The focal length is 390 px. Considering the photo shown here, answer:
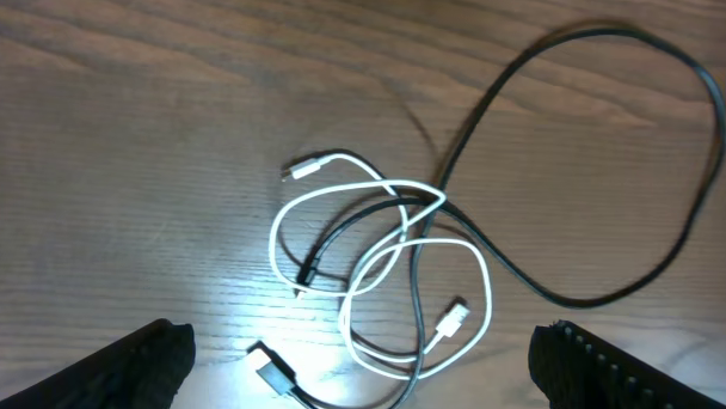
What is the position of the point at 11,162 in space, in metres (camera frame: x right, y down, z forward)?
(-0.197, -0.024, 0.216)

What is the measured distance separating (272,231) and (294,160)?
4.6 centimetres

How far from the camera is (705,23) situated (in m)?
0.27

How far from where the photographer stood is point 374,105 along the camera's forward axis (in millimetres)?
243

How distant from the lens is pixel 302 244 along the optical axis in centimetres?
25.6

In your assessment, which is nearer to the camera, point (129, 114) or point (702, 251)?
point (129, 114)

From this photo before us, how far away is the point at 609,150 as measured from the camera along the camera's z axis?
0.916 ft

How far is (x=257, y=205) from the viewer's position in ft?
0.80

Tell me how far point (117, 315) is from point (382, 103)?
0.22 m

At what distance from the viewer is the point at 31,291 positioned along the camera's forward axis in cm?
23.4

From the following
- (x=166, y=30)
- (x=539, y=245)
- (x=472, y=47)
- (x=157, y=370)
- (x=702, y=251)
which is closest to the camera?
(x=157, y=370)

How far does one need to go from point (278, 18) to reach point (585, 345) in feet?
0.72

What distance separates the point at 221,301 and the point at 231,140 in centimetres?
10.6

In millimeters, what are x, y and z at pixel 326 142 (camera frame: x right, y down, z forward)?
(-23, -38, 243)

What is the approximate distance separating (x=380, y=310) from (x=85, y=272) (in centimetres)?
19.1

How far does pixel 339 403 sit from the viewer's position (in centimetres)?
29.0

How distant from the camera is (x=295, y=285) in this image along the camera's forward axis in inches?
10.07

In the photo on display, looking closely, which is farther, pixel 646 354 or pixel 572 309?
pixel 646 354

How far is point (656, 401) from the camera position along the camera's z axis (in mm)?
62

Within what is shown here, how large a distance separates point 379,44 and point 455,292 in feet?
0.58

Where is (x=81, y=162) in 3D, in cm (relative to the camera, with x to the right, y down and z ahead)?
(-16.2, -2.4, 22.2)

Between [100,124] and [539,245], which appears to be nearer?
[100,124]

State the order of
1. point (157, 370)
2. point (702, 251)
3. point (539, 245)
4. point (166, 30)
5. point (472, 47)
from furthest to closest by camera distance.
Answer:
point (702, 251), point (539, 245), point (472, 47), point (166, 30), point (157, 370)
